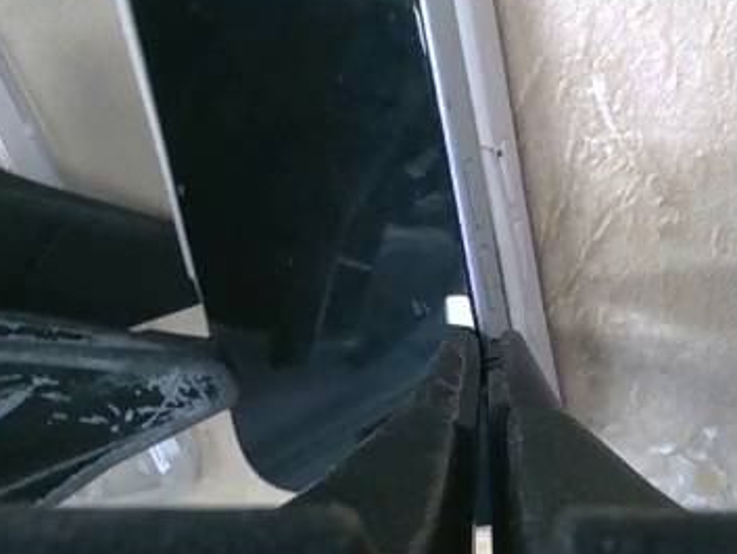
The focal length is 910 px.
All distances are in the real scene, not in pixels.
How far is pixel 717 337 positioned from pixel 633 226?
0.077ft

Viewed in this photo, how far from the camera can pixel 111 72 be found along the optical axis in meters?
0.211

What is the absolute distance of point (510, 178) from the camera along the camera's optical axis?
0.153m

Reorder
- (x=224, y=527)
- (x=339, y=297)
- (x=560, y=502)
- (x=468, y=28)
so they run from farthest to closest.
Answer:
(x=339, y=297) → (x=468, y=28) → (x=560, y=502) → (x=224, y=527)

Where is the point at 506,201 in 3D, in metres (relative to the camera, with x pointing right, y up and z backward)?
(0.024, 0.013, -0.154)

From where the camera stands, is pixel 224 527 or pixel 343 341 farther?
pixel 343 341

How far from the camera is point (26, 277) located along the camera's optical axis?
0.197 m

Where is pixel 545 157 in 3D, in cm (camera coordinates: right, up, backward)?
(3.1, 2.1, -15.4)

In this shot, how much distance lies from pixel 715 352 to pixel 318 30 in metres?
0.087

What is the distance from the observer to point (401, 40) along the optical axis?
0.148 metres

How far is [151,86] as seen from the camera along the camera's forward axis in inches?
7.15

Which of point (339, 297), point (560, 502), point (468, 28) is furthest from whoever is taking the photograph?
point (339, 297)

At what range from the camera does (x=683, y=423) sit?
0.514 feet

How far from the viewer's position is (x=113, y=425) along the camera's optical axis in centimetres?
17.3

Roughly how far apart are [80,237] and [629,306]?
0.365ft

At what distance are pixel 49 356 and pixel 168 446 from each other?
3.74 inches

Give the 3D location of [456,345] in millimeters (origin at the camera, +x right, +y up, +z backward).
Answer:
(13, -10, -132)

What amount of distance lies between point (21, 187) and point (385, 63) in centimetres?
8.3

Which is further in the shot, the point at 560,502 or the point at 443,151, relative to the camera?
the point at 443,151

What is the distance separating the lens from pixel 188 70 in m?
0.175

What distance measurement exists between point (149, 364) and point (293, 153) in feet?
0.149

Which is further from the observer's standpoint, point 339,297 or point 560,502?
point 339,297

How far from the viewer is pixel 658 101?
139 mm
